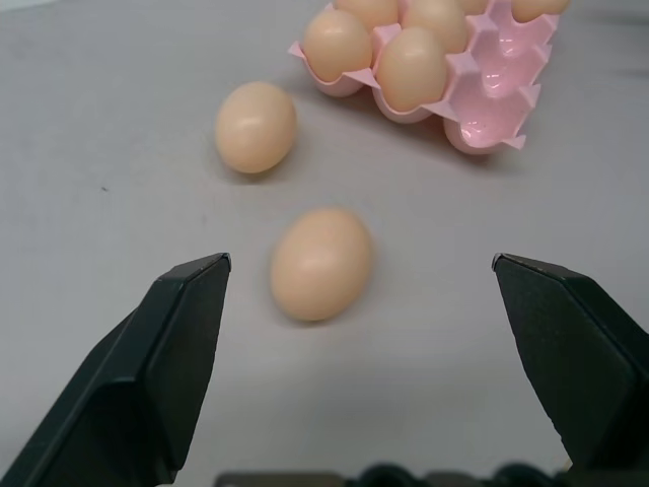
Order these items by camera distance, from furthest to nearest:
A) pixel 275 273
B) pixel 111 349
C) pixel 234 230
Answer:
1. pixel 234 230
2. pixel 275 273
3. pixel 111 349

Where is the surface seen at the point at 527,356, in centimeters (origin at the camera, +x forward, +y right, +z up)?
(8.7, 4.5, -2.4)

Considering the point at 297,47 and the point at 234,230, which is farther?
the point at 297,47

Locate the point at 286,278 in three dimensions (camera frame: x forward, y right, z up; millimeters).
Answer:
(153, -15, -12)

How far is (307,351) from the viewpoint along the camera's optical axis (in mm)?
158

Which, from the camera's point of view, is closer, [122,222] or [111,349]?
[111,349]

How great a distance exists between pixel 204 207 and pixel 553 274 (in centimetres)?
15.5

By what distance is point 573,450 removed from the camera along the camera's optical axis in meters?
0.071

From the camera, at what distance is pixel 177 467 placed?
6.8 cm

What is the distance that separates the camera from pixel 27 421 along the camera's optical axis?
135mm

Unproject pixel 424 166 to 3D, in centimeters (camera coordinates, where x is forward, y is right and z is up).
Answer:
(22.5, 5.6, 4.5)

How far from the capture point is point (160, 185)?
7.70 inches

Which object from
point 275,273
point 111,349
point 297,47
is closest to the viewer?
point 111,349

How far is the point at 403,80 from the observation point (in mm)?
212

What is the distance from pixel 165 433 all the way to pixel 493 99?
0.793 feet

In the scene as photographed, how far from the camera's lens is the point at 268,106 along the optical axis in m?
0.190

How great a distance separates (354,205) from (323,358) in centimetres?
8.1

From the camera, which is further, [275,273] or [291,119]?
[291,119]

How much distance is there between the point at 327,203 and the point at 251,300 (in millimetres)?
64

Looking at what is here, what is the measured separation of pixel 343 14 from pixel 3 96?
0.630 feet

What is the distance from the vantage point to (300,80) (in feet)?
0.827

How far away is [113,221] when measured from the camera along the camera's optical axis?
0.181 meters

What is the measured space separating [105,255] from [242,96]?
0.313ft
